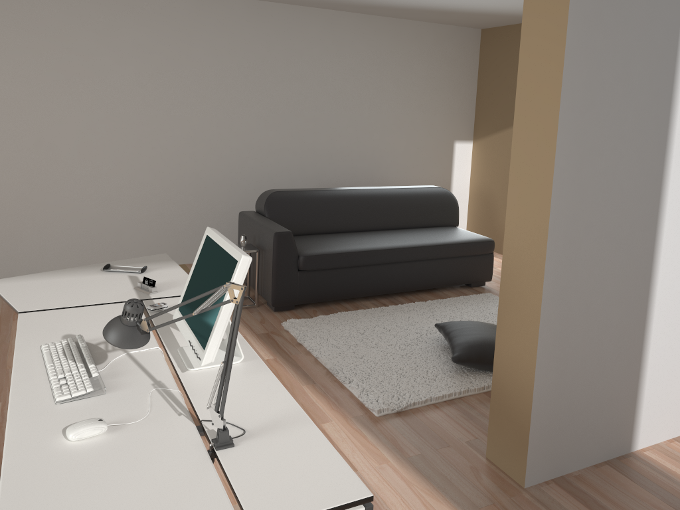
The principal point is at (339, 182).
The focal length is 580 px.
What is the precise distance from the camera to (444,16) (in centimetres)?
627

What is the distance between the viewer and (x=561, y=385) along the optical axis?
8.44 ft

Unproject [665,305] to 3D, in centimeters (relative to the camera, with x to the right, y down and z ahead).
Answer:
(158, 60, 284)

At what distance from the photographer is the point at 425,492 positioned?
8.19ft

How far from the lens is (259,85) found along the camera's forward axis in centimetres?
591

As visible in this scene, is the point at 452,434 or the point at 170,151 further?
the point at 170,151

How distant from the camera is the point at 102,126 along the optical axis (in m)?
5.30

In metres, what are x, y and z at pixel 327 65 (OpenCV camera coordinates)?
(-0.14, -1.25, 6.21)

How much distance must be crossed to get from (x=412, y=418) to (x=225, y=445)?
5.78 feet

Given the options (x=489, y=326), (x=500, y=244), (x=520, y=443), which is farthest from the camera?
(x=500, y=244)

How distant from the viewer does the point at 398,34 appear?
6.55 m

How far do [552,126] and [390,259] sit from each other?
8.92ft

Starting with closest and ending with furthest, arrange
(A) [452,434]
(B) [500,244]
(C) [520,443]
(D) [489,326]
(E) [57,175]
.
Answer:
(C) [520,443] → (A) [452,434] → (D) [489,326] → (E) [57,175] → (B) [500,244]

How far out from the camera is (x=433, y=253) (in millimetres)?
5110

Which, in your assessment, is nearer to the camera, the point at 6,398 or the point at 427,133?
the point at 6,398

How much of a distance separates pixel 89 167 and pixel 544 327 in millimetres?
4278

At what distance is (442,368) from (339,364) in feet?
2.11

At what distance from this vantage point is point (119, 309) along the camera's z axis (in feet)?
8.38

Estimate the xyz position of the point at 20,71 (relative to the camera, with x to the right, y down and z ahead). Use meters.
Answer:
(-2.71, -0.94, 4.95)

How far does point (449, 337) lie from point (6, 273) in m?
3.86

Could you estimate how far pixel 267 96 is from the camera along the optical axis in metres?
5.96

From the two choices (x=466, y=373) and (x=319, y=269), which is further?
(x=319, y=269)

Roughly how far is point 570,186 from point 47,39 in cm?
449
